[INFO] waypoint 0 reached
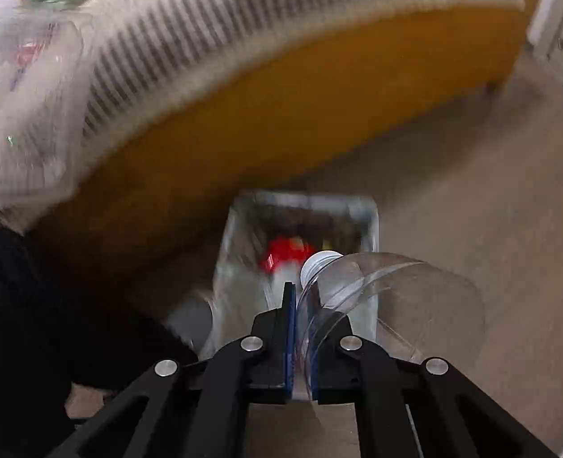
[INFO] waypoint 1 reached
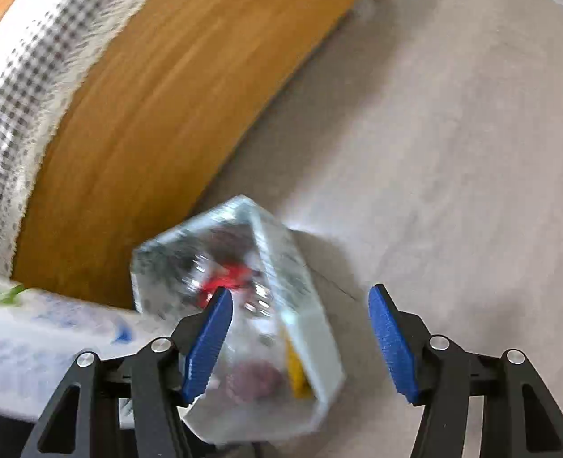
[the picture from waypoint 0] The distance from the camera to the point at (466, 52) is 38.3 centimetres.
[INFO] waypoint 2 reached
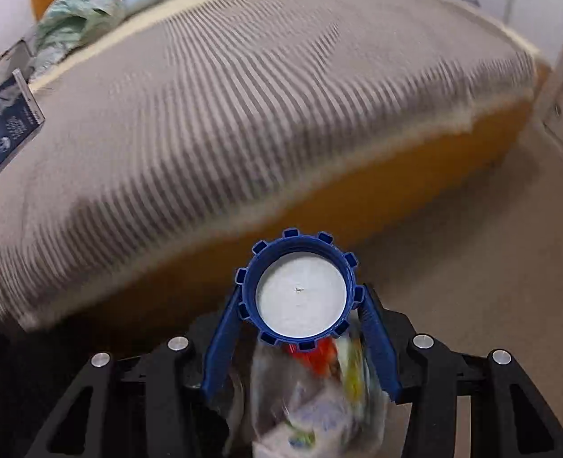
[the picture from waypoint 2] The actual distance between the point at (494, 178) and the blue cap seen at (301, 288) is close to 90.0 centimetres.
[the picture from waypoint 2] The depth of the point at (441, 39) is 31.1 centimetres.
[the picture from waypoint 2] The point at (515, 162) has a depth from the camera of 69.4 centimetres.
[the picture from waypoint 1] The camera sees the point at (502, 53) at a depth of 36.3 centimetres.
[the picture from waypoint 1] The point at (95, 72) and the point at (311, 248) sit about 40.1 centimetres from each other.
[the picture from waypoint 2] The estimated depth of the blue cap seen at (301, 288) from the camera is 11.2 centimetres.
